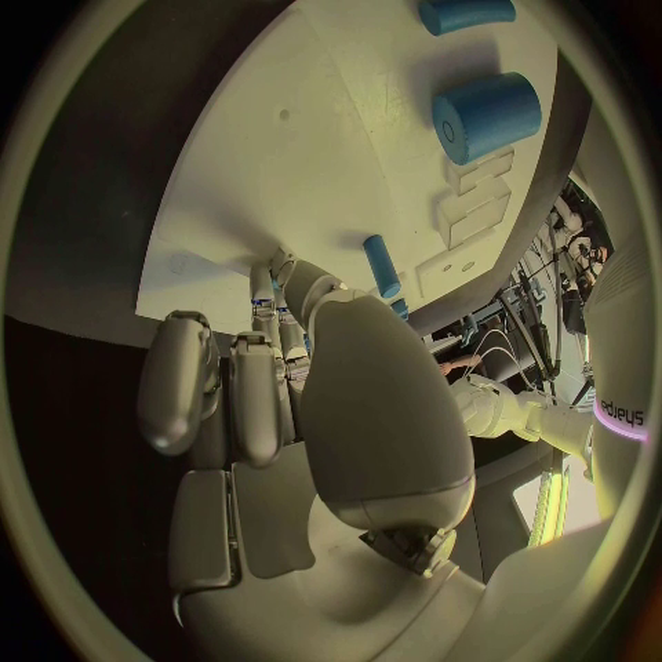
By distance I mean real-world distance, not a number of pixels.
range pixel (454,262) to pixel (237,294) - 261 mm.
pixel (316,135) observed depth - 73 mm.
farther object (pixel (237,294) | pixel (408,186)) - Pixel (237,294).
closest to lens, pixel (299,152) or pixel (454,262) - Pixel (299,152).
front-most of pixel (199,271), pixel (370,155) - Pixel (370,155).
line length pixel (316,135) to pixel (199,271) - 120 mm.
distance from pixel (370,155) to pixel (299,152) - 41 mm.
